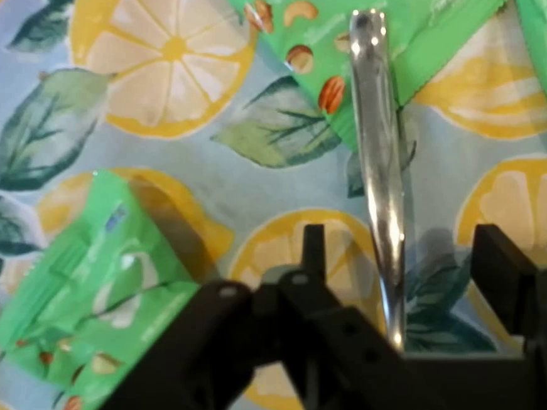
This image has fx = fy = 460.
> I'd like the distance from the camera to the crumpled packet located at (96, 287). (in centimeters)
around 15.0 cm
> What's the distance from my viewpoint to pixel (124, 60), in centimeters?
around 19.4 cm
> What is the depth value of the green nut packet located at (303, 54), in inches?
around 7.1 in
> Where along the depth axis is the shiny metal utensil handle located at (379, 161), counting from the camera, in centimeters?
around 17.2 cm
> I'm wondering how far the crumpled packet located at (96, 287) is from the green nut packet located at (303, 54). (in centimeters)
around 11.2 cm
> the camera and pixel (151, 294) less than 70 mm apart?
no
